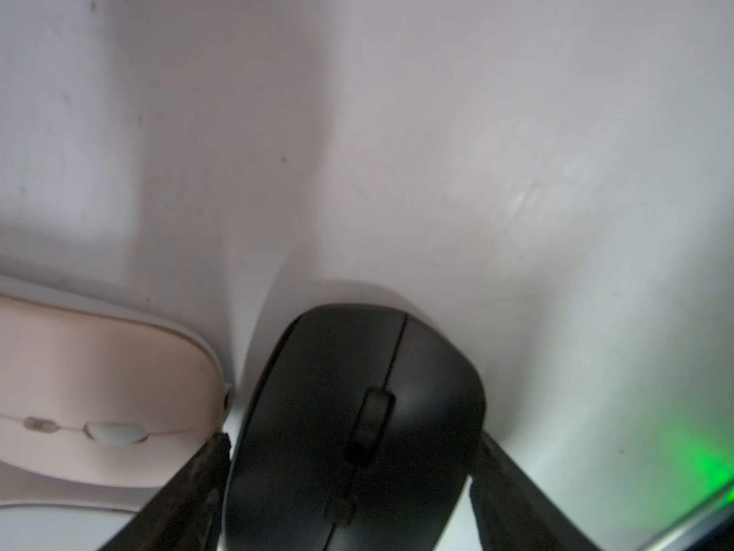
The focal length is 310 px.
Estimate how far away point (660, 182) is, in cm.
6.6
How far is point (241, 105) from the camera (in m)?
0.07
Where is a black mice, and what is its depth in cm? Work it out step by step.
Location: (358, 439)
Endpoints: (246, 417), (472, 462)
Apparent span = √((472 - 246)² + (462 - 417)²) = 230 px
Physical span ≈ 5.6 cm
Depth = focal length · physical span / apparent span = 310 · 5.6 / 230 = 7.5 cm
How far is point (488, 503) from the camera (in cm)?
8.2
